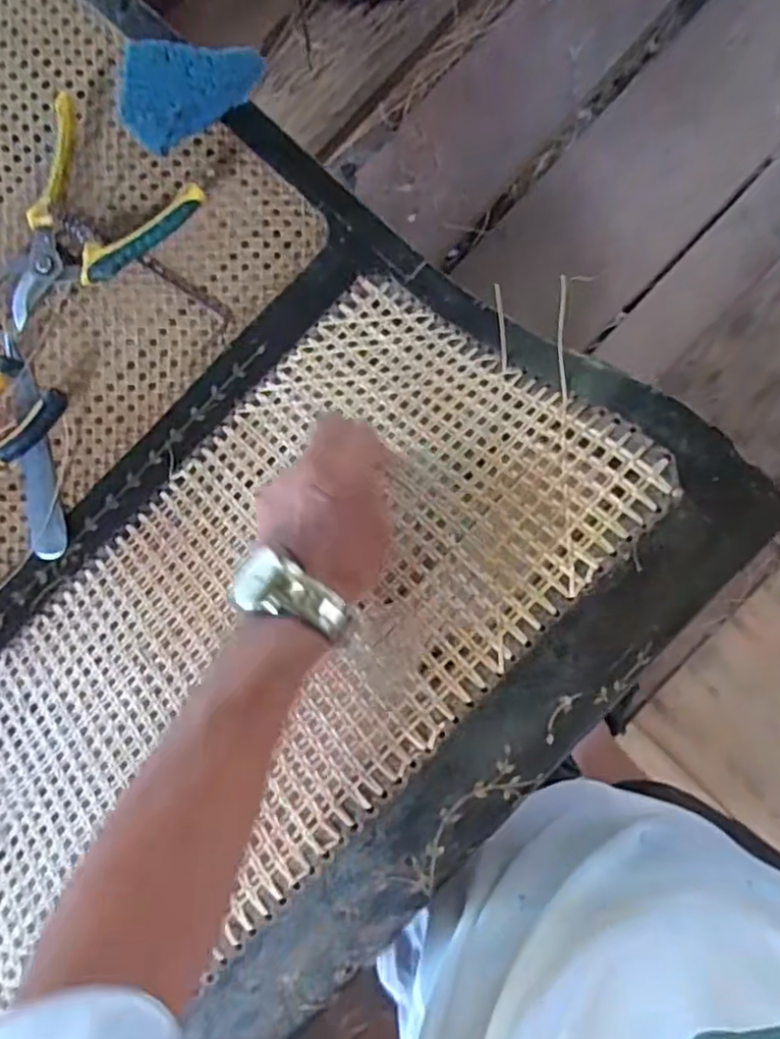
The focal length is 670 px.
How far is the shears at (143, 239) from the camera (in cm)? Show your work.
Opposite edges: (62, 92), (16, 337)
True size across the line of sight ≈ 20.2 cm
Size in pixels = √((62 − 16)² + (337 − 92)²) = 249 px
Depth = focal length × true size ÷ size in pixels = 670 × 20.2 ÷ 249 = 54.4 cm
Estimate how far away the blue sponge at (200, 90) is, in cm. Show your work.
Opposite edges: (118, 75), (263, 75)
True size across the line of sight ≈ 11.5 cm
Size in pixels = 263 − 118 = 145 px
Depth = focal length × true size ÷ size in pixels = 670 × 11.5 ÷ 145 = 53.1 cm
